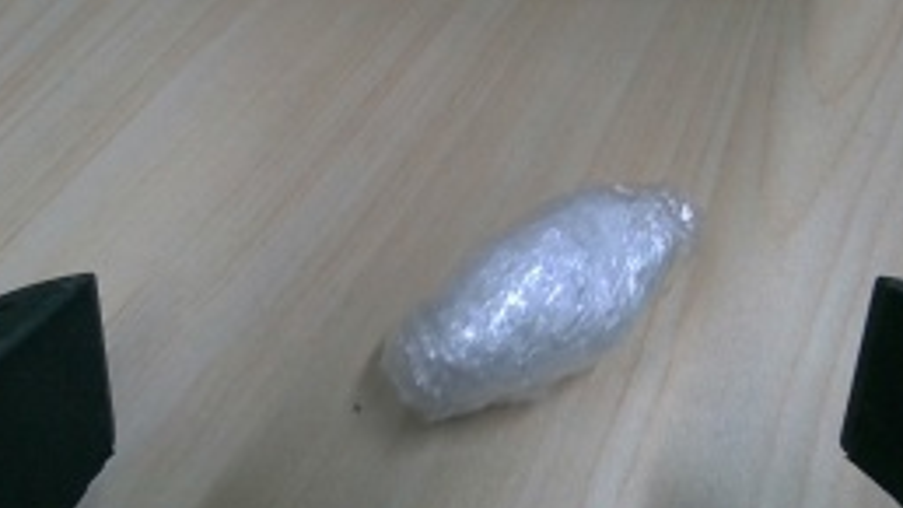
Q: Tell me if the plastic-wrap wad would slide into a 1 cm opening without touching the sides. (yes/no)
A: no
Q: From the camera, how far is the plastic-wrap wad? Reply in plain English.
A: The camera is 11.2 cm from the plastic-wrap wad.
